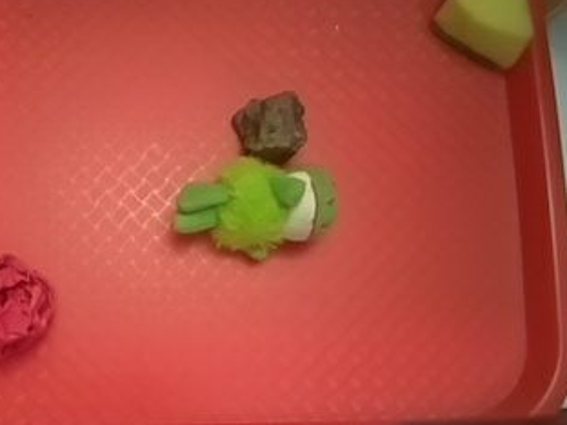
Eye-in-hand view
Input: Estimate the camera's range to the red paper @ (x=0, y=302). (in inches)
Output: 9.6 inches or so.
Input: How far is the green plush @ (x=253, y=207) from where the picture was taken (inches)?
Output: Roughly 10.6 inches from the viewpoint.
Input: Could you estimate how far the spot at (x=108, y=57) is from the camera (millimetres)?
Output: It's 307 millimetres away.
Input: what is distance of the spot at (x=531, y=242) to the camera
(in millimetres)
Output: Depth: 333 millimetres.
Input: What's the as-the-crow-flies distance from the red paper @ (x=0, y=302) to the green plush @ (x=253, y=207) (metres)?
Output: It comes to 0.119 metres.
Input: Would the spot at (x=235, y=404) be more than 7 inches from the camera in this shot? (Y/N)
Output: Y
